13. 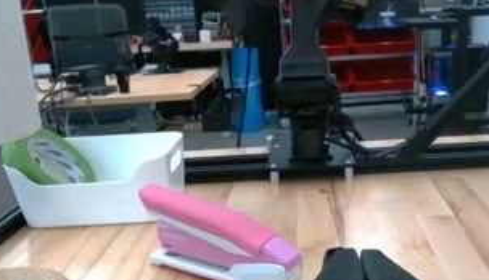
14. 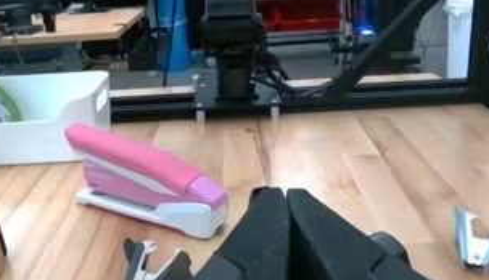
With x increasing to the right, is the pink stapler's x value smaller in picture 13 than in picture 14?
no
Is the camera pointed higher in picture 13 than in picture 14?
yes
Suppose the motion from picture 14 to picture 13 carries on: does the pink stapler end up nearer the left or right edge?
right
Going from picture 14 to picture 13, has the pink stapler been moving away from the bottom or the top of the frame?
the top
